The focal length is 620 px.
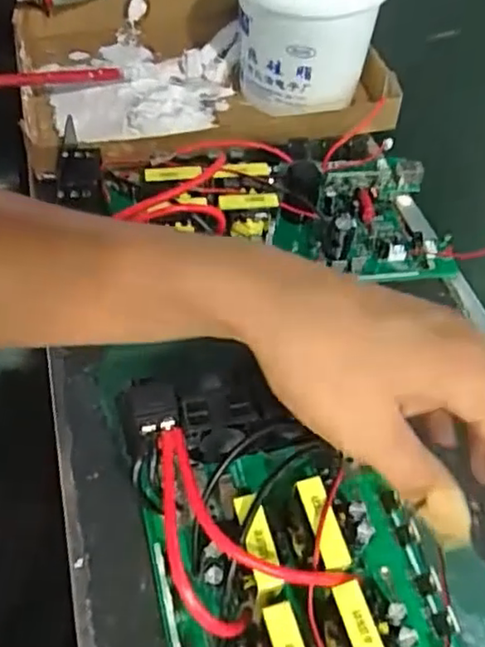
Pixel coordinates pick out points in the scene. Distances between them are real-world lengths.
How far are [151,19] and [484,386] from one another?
1.814ft

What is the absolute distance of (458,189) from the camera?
1808 mm

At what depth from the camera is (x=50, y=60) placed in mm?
617

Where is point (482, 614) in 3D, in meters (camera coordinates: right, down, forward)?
(0.117, 0.141, 0.313)

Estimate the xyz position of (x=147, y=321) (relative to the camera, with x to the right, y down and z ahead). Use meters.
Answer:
(-0.041, -0.001, 0.265)

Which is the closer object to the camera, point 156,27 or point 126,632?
point 126,632

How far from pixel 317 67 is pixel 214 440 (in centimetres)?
32.2

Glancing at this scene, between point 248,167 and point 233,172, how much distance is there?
0.011 metres

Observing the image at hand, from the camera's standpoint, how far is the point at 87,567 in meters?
0.324

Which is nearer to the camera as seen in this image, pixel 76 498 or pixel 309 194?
pixel 76 498

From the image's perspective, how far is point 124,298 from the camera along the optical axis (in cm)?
25.9

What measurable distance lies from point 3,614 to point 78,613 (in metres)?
0.306

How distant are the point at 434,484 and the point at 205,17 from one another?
550 millimetres

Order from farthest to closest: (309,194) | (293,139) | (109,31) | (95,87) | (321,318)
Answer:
1. (109,31)
2. (95,87)
3. (293,139)
4. (309,194)
5. (321,318)

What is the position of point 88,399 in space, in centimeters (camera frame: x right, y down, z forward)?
(-9.4, 4.6, 37.7)

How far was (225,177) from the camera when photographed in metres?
0.437

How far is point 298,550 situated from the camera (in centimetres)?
29.5

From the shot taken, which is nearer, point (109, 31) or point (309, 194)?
point (309, 194)

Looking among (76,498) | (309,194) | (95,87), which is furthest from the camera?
(95,87)

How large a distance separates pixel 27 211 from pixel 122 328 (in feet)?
0.227

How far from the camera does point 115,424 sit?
1.208 feet

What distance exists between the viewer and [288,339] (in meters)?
0.229

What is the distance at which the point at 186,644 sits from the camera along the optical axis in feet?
0.966
